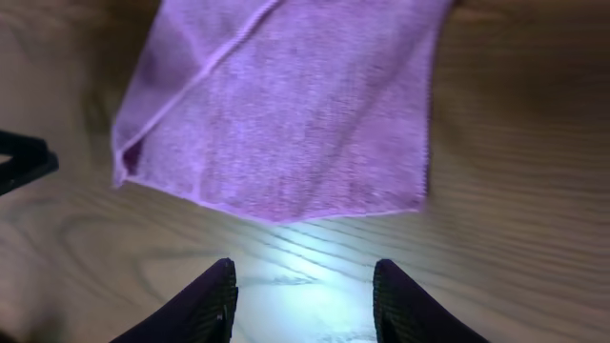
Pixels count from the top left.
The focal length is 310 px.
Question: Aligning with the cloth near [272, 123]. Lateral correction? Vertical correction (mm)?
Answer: left 22 and up 10

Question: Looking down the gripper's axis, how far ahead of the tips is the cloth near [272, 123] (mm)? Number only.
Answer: 143

